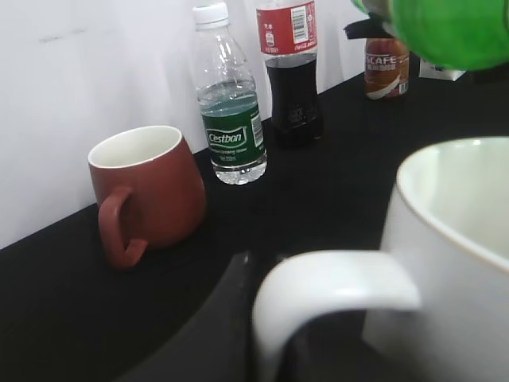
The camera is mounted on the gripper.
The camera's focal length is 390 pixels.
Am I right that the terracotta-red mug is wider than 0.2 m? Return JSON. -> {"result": false}
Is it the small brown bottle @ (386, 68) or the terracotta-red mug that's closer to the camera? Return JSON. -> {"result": "terracotta-red mug"}
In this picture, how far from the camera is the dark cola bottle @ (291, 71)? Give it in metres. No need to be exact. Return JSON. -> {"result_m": 0.38}
